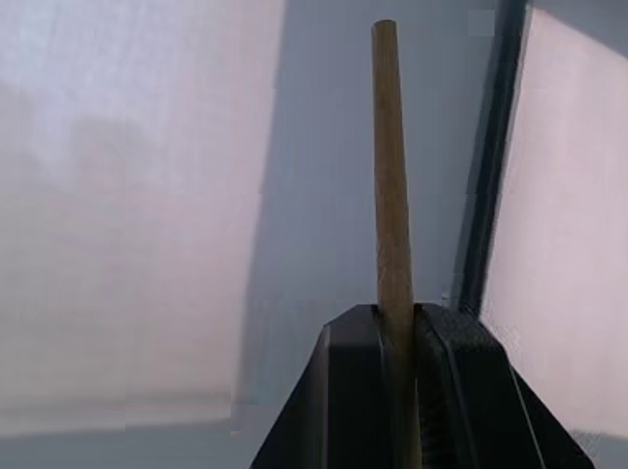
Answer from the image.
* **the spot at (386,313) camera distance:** 93 millimetres
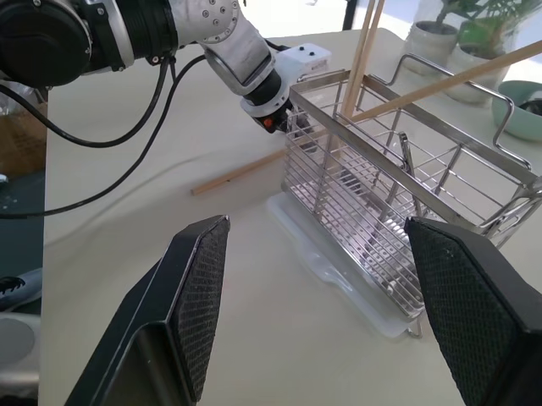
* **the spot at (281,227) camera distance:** 365 millimetres
